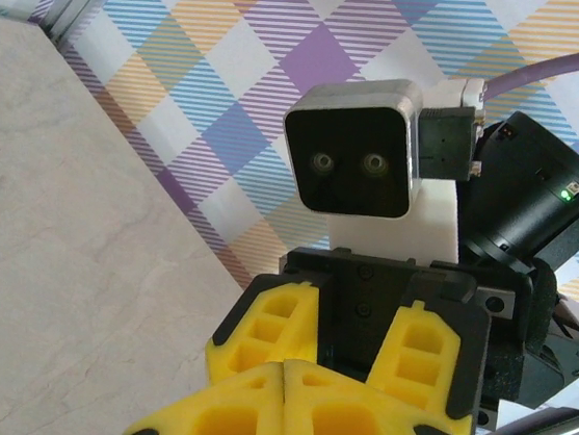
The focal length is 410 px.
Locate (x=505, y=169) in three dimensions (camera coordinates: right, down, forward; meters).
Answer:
(0.100, -0.022, 0.190)

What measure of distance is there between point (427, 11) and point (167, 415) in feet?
2.071

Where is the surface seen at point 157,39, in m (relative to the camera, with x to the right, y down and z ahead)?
(-0.216, -0.292, 0.668)

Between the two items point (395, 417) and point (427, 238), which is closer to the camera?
point (395, 417)

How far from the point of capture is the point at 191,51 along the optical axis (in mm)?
660

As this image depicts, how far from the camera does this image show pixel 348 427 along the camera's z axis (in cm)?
7.1

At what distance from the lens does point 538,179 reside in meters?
0.182

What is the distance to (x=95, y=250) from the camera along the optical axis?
1.508 ft

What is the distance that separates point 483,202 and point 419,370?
116mm

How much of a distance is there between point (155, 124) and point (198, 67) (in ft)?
0.409

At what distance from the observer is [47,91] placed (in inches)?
21.85

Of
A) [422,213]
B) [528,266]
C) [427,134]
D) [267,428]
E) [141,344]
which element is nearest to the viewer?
[267,428]

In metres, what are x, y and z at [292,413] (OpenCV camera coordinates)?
(0.001, 0.032, 0.066)

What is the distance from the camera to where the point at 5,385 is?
30.7cm

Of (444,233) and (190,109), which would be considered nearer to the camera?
(444,233)

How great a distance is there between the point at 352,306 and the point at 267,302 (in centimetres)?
3.9

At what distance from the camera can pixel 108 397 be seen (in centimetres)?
36.9

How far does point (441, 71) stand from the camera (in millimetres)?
584

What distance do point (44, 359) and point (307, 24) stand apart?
54.3 cm

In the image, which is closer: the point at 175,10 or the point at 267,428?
the point at 267,428

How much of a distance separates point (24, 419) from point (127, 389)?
98mm

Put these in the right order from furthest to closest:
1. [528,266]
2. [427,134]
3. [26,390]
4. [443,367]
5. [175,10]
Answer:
[175,10] → [26,390] → [528,266] → [427,134] → [443,367]

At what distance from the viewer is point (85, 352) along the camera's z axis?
377mm
